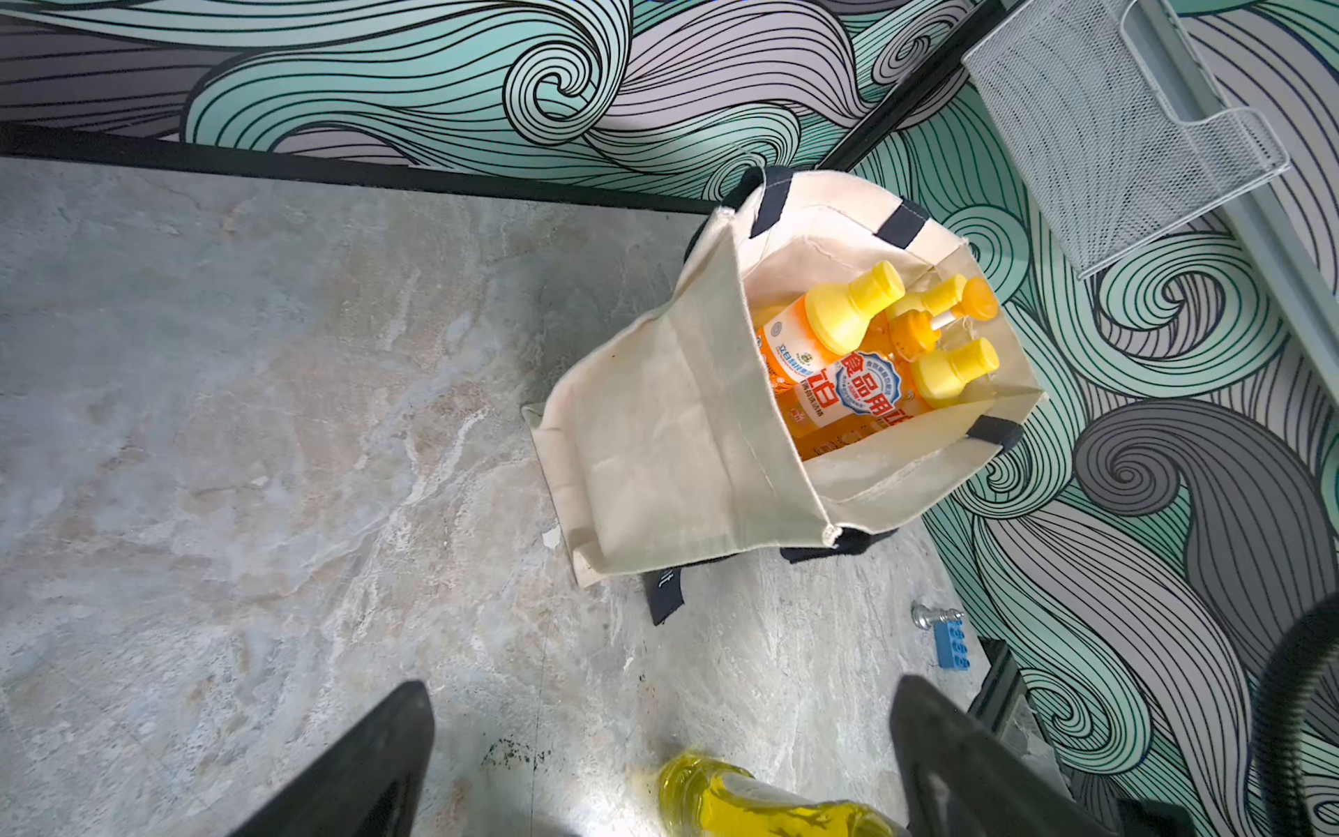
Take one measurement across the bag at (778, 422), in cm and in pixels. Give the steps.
True size ≈ 14.4 cm
Edges: (689, 253), (838, 536)
Apparent size = sqrt((838 - 689)^2 + (536 - 253)^2) = 320 px
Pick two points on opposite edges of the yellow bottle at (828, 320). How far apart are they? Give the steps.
True size ≈ 5.3 cm
Edges: (809, 290), (849, 353)
Apparent size = sqrt((849 - 809)^2 + (353 - 290)^2) = 75 px
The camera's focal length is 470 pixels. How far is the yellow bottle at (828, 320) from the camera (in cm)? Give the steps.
Distance = focal length * true size / apparent size = 470 * 5.3 / 75 = 33.2 cm
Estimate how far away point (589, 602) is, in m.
0.38
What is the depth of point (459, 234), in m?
0.43
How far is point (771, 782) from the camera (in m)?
0.41
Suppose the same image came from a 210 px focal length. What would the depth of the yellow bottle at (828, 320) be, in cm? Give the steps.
Distance = focal length * true size / apparent size = 210 * 5.3 / 75 = 14.8 cm
